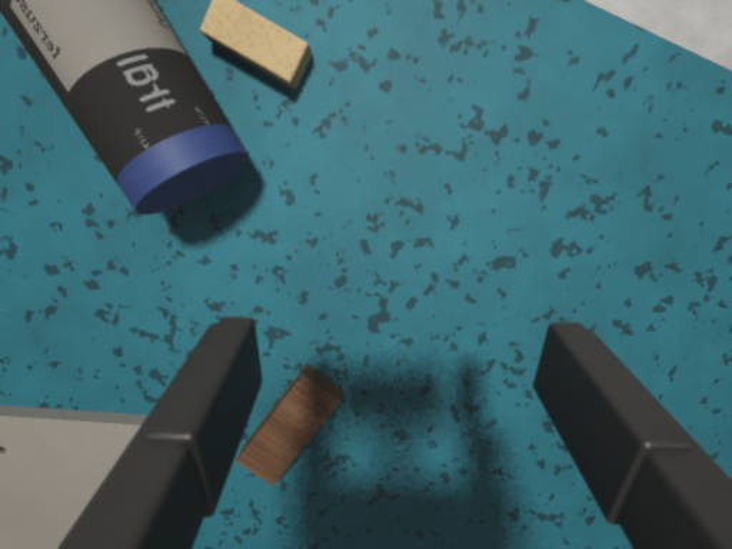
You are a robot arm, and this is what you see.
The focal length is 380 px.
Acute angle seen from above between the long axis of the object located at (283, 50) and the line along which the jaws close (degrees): 28
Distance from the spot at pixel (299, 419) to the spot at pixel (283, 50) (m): 0.216
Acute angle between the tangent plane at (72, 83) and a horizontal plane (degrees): 21
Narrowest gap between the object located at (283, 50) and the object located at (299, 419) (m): 0.170
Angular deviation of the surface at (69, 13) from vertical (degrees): 80
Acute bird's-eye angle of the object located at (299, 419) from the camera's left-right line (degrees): 53
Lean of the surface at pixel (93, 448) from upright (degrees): 90
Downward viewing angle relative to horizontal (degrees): 79
